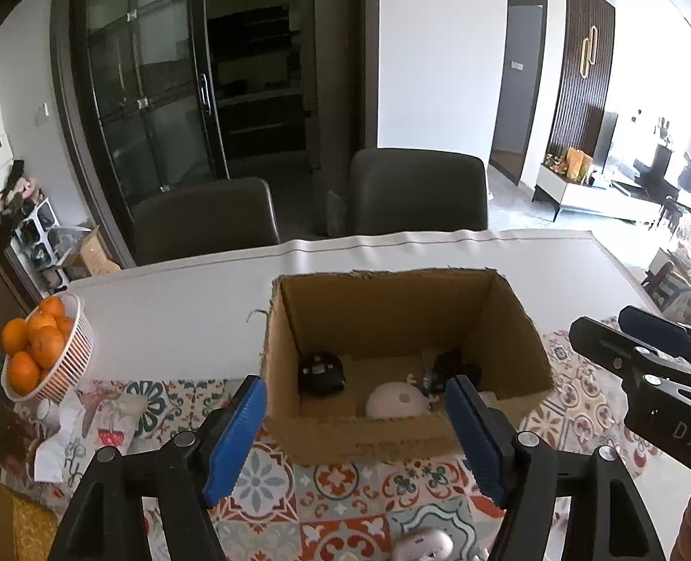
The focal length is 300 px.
The depth of the spot at x=180, y=271 is 21.4 in.
Along the camera's viewing axis, the cardboard box @ x=399, y=429 is 7.7 in out.
Between the spot at x=435, y=94 and the black puck @ x=322, y=372, the one that comes first in depth is the black puck @ x=322, y=372.
The 3D distance between the cardboard box @ x=399, y=429 and the spot at x=278, y=55 comes to 131.7 in.
